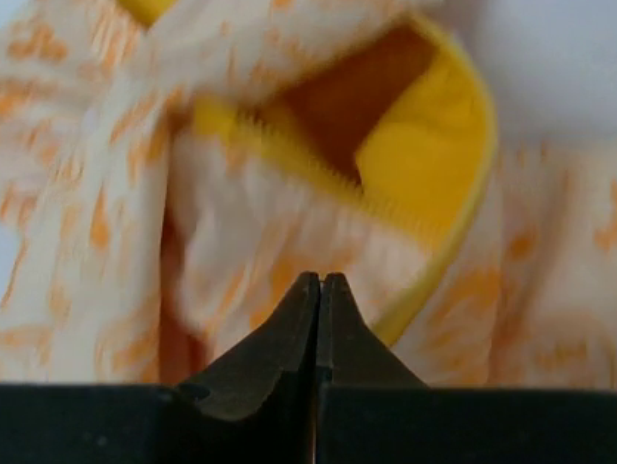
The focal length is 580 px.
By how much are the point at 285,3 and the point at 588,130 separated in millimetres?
141

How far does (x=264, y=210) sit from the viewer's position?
0.660 ft

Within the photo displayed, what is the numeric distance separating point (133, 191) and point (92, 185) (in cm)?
2.3

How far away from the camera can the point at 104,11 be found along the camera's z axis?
0.360 m

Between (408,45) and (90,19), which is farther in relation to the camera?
(90,19)

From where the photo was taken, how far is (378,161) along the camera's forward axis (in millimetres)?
251

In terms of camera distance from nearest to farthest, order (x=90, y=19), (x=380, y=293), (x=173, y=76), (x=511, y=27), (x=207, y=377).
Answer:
(x=207, y=377)
(x=380, y=293)
(x=173, y=76)
(x=511, y=27)
(x=90, y=19)

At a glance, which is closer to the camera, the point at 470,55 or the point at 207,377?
the point at 207,377

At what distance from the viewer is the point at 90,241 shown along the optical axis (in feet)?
0.677

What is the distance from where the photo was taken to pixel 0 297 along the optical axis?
1.292 feet

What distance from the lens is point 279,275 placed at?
0.203 m

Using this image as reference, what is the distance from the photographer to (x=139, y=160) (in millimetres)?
198

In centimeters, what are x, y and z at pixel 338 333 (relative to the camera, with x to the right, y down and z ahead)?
(0.5, 1.7, 10.1)

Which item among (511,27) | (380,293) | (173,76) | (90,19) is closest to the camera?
(380,293)

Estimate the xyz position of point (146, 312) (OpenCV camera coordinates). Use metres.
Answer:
(-0.053, 0.027, 0.197)

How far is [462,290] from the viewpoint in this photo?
0.601 feet

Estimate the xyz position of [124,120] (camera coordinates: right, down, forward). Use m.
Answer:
(-0.066, -0.040, 0.212)

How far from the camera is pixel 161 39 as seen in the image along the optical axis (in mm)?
257

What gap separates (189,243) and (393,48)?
0.408 ft

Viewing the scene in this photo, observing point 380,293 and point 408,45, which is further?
point 408,45

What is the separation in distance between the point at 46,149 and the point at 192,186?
0.200 meters

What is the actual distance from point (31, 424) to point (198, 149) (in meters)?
0.173

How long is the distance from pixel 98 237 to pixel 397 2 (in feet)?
0.504
